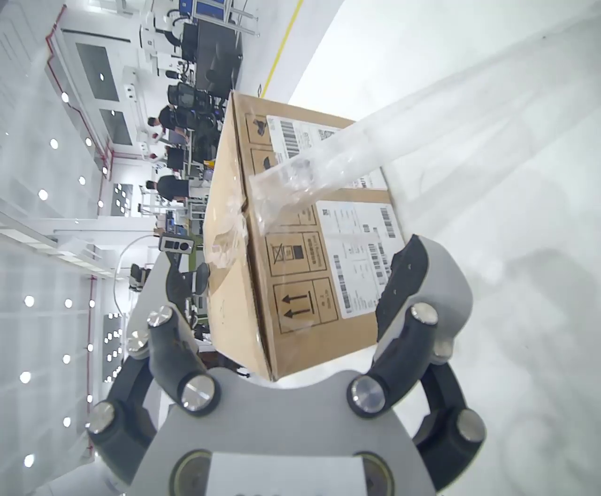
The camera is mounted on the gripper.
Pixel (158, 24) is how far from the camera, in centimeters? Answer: 311.8 cm
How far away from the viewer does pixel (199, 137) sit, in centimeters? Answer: 390.1 cm
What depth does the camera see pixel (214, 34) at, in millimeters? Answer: 3177 mm
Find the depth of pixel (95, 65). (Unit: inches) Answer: 175.5 in
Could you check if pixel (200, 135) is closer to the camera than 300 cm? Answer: no
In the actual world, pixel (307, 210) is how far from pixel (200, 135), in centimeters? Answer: 440.7 cm
